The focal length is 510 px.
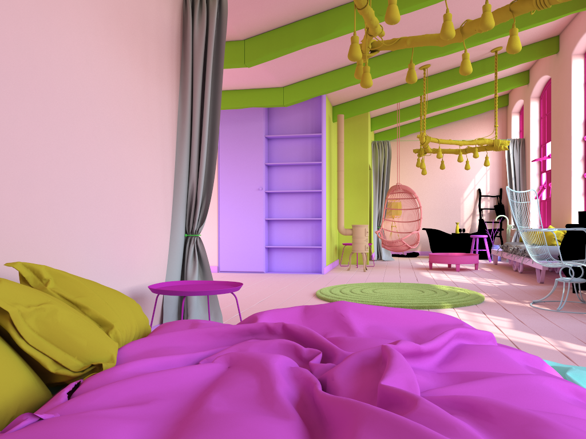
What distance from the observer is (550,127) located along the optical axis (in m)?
10.1

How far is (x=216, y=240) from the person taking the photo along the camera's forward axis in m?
8.79

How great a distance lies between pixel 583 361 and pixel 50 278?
119 inches

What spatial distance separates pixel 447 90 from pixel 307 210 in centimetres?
447

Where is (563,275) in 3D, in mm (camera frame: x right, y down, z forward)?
(4369, 816, 8201)

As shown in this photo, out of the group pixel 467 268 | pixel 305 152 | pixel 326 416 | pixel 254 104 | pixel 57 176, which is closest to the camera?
pixel 326 416

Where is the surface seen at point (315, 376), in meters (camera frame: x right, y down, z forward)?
(0.07, 0.47, 1.56)

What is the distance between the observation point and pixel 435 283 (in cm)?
708

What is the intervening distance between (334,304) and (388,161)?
9936mm

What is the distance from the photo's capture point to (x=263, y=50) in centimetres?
570

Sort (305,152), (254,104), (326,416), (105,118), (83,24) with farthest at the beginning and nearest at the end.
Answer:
(305,152) > (254,104) > (105,118) > (83,24) > (326,416)

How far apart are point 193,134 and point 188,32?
0.82 metres

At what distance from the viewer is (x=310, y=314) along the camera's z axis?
221 cm

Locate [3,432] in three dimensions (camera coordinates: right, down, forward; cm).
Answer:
(-64, 46, 113)

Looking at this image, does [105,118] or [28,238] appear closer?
[28,238]

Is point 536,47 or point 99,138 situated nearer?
point 99,138

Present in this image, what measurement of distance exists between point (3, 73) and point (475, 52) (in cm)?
799

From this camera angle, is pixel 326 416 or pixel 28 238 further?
pixel 28 238

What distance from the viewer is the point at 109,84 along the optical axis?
3.07 metres

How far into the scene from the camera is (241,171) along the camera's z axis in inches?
342

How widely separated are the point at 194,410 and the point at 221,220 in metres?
7.56

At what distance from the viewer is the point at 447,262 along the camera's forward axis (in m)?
8.94

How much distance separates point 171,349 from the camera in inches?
72.3
